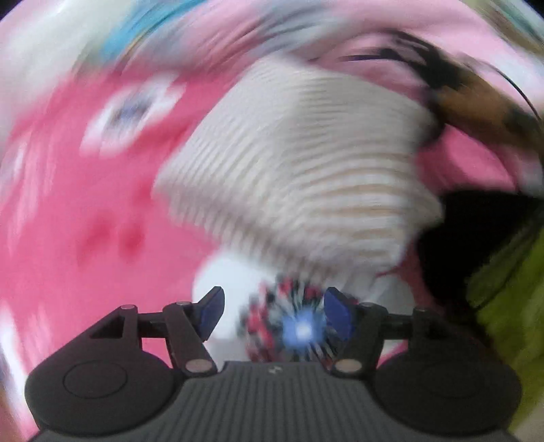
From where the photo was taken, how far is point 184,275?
0.241m

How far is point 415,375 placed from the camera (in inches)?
2.06

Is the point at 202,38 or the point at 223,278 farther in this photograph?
the point at 202,38

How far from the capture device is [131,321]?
0.260 ft

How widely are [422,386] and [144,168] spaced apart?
0.377 m

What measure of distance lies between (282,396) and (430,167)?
379mm

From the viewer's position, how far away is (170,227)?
0.270 meters

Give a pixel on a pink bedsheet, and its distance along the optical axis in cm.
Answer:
[67, 221], 26.9 cm

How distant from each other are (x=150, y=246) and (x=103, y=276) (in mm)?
67

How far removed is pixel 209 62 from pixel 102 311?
477 mm

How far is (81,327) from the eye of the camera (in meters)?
0.199

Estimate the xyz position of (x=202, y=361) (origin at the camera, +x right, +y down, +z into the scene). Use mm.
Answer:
(-20, 36, 64)

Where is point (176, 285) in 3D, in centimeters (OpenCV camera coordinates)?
(-9.6, 5.0, 23.5)

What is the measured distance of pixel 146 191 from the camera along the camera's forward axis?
0.298 m

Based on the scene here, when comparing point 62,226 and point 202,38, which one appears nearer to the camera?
point 62,226

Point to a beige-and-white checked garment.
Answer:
(299, 170)

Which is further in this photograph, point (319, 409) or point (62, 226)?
point (62, 226)

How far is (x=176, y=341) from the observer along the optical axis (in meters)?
0.073

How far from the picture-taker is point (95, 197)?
0.294 metres
